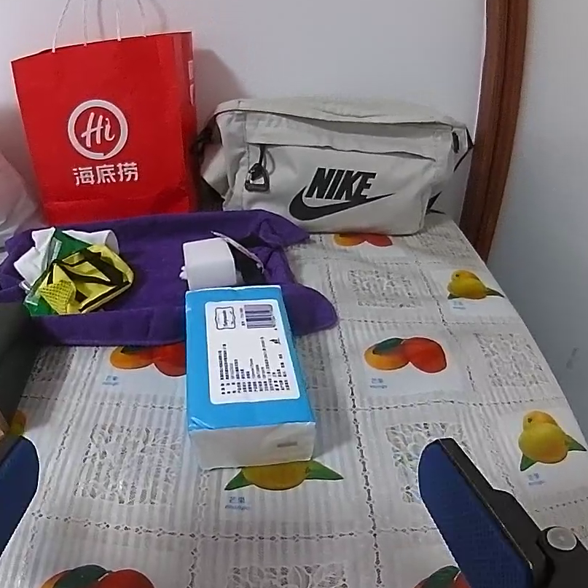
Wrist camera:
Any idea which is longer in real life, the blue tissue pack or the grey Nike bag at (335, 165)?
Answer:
the grey Nike bag
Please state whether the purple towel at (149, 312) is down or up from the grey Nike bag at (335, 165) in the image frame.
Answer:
down
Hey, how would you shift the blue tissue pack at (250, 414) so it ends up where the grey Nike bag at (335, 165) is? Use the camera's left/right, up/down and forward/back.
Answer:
12.3 centimetres to the right; 26.0 centimetres up; 24.9 centimetres forward
